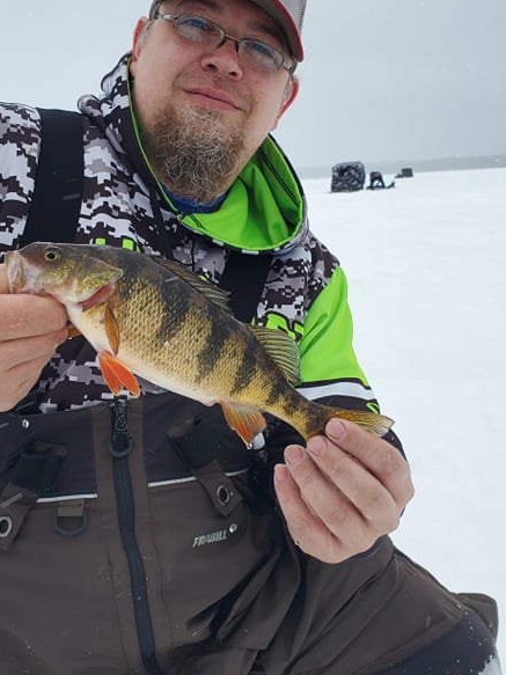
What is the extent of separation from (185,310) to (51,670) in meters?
1.01

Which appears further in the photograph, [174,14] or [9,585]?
[174,14]

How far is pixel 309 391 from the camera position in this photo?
2.29m

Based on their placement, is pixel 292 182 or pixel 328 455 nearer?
pixel 328 455

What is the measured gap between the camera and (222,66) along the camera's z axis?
7.48ft

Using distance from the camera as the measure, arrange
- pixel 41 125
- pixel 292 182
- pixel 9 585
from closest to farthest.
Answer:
pixel 9 585 → pixel 41 125 → pixel 292 182

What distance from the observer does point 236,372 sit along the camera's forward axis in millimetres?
1777

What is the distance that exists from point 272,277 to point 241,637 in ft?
3.79

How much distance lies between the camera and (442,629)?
2168mm

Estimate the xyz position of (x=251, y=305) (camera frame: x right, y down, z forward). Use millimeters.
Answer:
(-7, -107, 2184)

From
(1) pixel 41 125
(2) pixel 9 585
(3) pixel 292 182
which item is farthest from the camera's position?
(3) pixel 292 182

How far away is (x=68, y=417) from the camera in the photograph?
1.78 meters

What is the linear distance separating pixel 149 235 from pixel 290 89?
3.21 ft

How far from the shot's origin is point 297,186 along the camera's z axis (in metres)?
2.40

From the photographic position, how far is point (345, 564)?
6.99 ft

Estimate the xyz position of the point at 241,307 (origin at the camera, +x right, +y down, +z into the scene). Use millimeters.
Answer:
(-41, -99, 2166)

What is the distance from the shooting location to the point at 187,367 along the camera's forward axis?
5.59ft

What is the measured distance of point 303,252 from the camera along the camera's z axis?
7.67 ft

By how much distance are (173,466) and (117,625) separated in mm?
459

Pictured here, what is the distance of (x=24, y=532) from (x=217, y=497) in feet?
1.85

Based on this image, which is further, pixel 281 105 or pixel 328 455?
pixel 281 105

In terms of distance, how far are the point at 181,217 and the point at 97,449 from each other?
32.2 inches

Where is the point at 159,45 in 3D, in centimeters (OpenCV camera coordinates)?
(-33, -101, 228)
